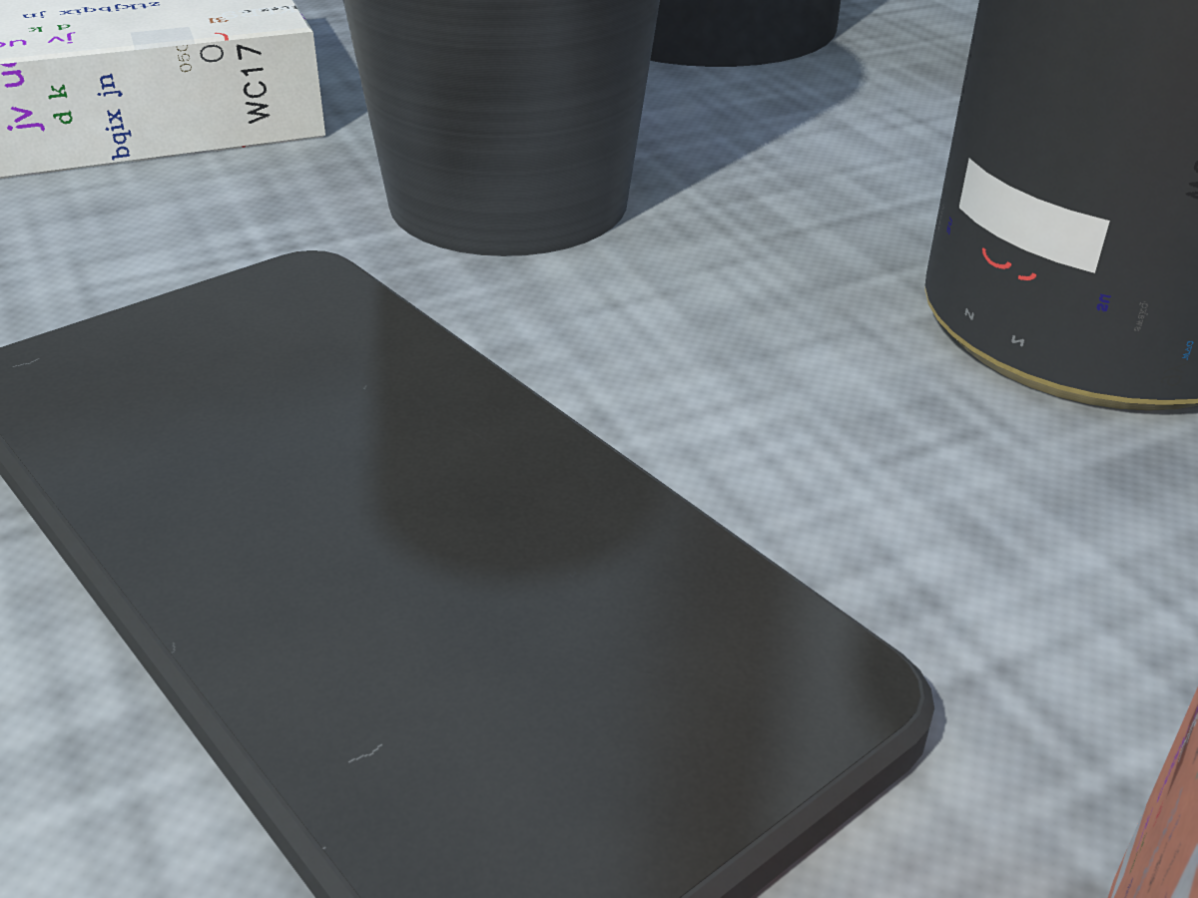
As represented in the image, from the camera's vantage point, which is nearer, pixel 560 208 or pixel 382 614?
pixel 382 614

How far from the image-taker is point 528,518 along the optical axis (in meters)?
0.181

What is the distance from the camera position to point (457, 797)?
0.142 meters

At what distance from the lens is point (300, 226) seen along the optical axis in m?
0.271

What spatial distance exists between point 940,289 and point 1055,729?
97 millimetres

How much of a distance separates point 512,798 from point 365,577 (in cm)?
4.2

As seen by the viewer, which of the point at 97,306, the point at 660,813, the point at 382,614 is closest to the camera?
the point at 660,813

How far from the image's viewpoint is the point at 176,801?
15.1cm

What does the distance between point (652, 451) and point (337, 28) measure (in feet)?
0.742

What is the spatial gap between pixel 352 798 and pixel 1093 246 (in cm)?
14.2

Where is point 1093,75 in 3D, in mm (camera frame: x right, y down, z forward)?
(74, -56, 189)

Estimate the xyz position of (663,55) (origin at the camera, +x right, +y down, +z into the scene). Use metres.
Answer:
(0.018, -0.111, 0.355)

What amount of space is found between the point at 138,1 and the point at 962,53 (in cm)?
22.6

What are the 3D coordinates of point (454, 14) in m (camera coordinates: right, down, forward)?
(-0.026, -0.078, 0.227)

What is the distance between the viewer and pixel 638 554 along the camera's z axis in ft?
0.575

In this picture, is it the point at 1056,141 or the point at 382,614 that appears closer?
the point at 382,614

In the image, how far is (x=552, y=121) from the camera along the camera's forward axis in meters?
0.243

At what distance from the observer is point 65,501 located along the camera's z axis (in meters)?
0.183

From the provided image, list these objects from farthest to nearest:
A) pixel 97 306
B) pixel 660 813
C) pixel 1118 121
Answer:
pixel 97 306 > pixel 1118 121 > pixel 660 813

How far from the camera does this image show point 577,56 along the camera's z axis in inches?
9.29

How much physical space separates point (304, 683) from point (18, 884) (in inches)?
1.49

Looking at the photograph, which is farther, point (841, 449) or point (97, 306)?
point (97, 306)

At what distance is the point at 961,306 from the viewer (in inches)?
8.94
